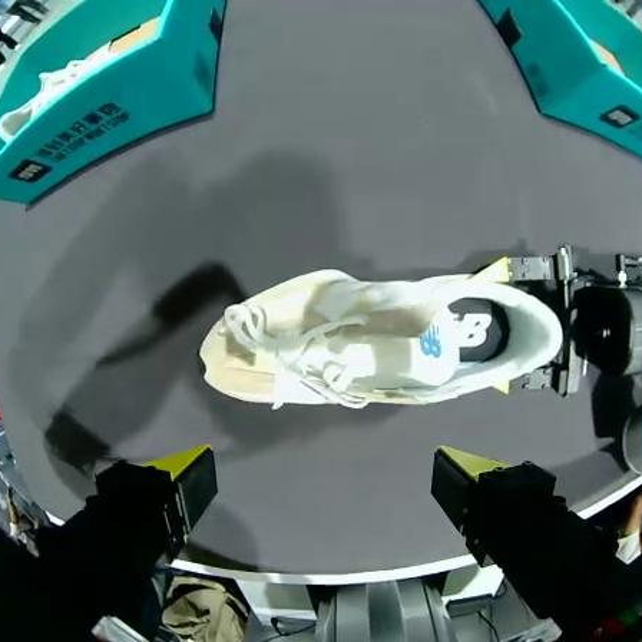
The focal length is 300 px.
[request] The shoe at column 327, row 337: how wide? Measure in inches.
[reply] Looks like 3.3 inches.
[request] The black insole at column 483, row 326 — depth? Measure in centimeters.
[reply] Close to 24.3 centimeters.
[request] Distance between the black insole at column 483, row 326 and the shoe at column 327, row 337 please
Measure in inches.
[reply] 5.5 inches
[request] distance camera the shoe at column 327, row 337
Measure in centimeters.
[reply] Estimated at 20.4 centimeters.
